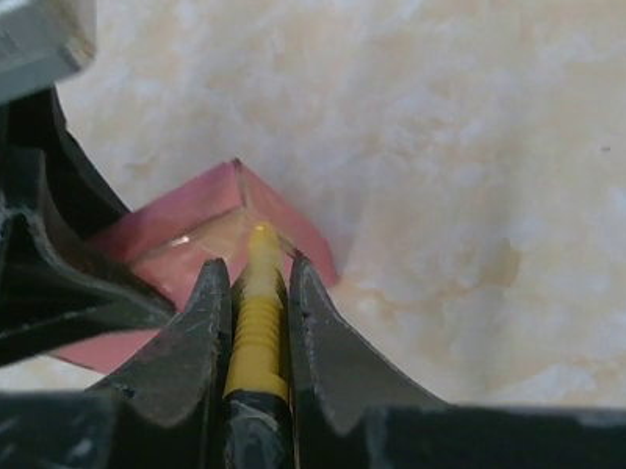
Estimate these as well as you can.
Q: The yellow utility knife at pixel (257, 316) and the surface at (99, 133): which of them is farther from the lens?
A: Between the yellow utility knife at pixel (257, 316) and the surface at (99, 133), the one lying at greater depth is the surface at (99, 133).
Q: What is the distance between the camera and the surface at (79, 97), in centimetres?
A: From the viewpoint of this photo, the surface at (79, 97) is 40.6cm away.
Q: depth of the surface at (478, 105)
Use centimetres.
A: Relative to the camera, the surface at (478, 105) sits at a depth of 28.6cm.
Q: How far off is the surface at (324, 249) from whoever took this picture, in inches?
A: In this image, the depth of the surface at (324, 249) is roughly 11.3in.
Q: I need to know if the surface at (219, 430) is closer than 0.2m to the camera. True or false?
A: True
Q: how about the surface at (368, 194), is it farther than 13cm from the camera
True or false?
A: True
